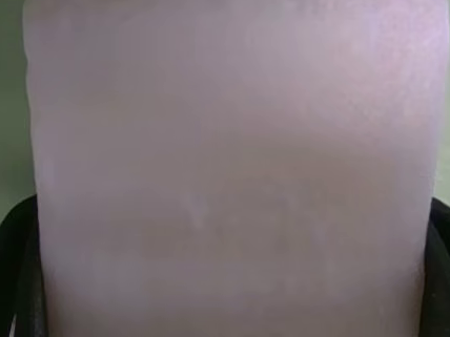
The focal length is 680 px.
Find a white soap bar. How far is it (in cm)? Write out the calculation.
Location: (239, 87)
Opposite edges: (41, 236), (425, 226)
Size in the image = √((425 − 41)² + (236 − 226)²) = 384 px
Actual size ≈ 5.9 cm
Depth = focal length × actual size / size in the image = 680 × 5.9 / 384 = 10.4 cm
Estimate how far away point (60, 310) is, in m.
0.109
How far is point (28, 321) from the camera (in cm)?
9.6
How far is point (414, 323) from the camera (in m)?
0.111
